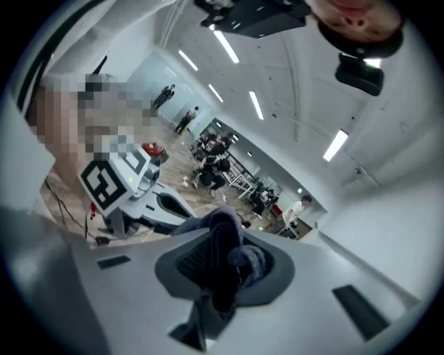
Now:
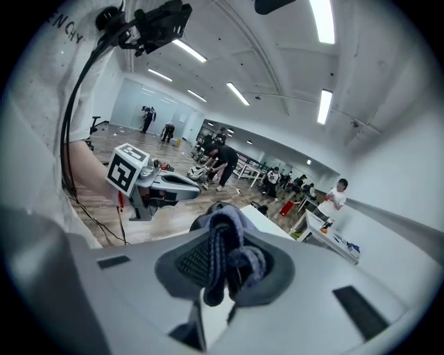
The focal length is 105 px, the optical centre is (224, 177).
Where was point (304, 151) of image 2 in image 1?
[300, 179]
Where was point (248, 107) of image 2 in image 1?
[261, 120]
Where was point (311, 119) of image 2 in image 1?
[318, 152]
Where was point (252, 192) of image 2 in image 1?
[239, 203]
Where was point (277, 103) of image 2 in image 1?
[289, 126]
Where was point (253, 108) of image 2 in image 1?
[266, 123]
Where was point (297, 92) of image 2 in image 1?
[313, 123]
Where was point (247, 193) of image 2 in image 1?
[233, 203]
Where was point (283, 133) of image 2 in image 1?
[285, 156]
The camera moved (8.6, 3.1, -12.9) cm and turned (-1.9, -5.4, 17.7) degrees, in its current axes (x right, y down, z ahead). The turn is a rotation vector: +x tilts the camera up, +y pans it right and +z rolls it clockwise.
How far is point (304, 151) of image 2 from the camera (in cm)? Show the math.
Match in image 1: (300, 179)
Lens distortion: too large to triangulate
Depth ≈ 329.5 cm
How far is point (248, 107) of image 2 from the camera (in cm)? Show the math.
Match in image 1: (261, 120)
Lens distortion: too large to triangulate
Depth ≈ 472.6 cm
